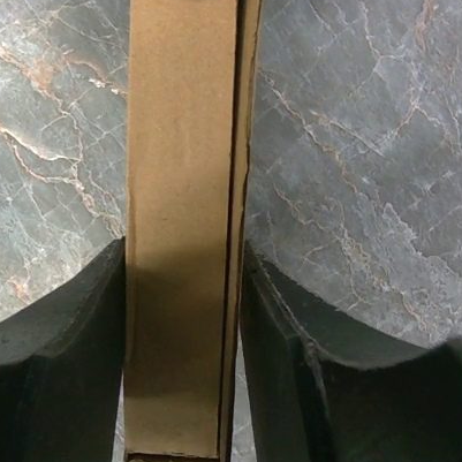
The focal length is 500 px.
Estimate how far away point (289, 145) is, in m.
0.203
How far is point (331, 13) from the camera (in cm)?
19.7
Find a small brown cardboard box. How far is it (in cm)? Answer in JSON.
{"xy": [195, 8], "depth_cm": 11.0}
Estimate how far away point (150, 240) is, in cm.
12.2
